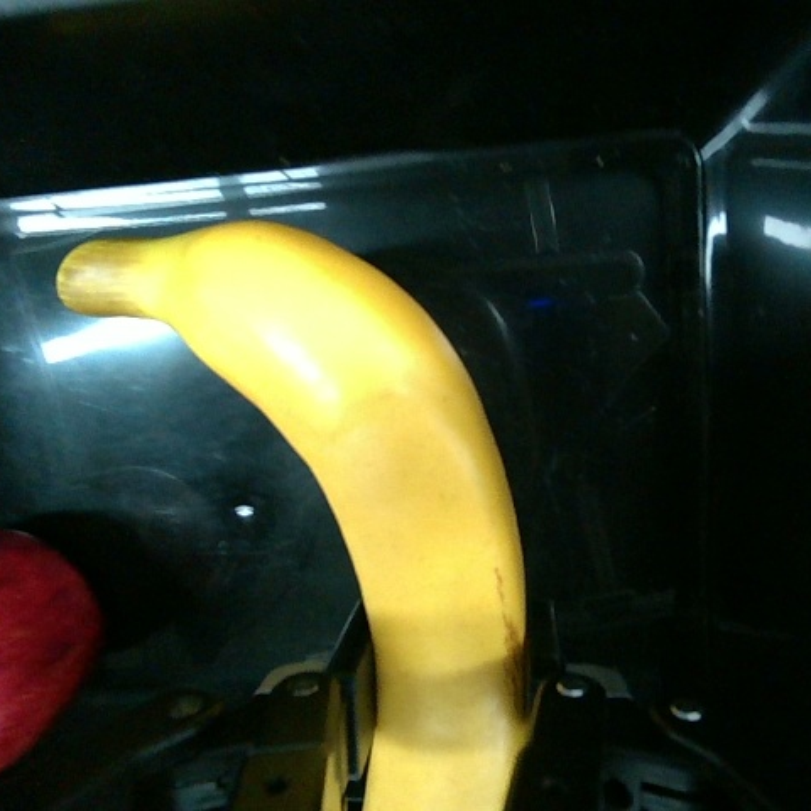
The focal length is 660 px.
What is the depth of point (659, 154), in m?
0.18
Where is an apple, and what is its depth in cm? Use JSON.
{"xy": [26, 624], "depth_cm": 19.0}
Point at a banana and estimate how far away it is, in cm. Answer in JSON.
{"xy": [348, 367], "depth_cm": 11.8}
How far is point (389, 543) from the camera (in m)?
0.13
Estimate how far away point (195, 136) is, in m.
0.16
